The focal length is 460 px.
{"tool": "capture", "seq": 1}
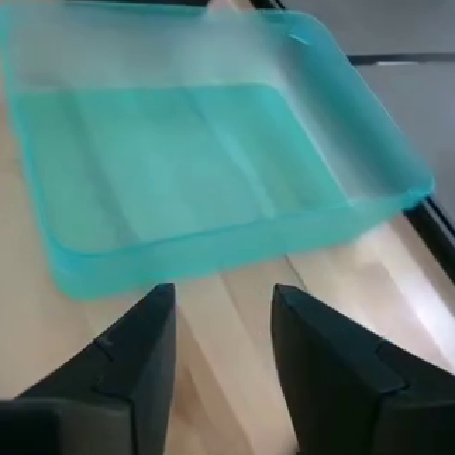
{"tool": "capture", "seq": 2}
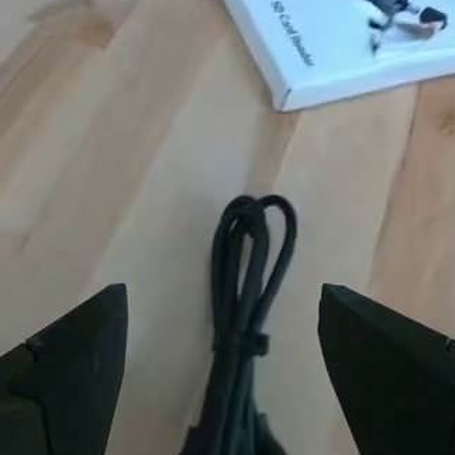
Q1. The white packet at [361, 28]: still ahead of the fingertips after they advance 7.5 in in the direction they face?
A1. no

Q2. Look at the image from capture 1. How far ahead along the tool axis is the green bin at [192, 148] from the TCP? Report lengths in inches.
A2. approximately 10.0 in

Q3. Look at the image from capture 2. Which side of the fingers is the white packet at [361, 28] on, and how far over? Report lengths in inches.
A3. 2.5 in to the right

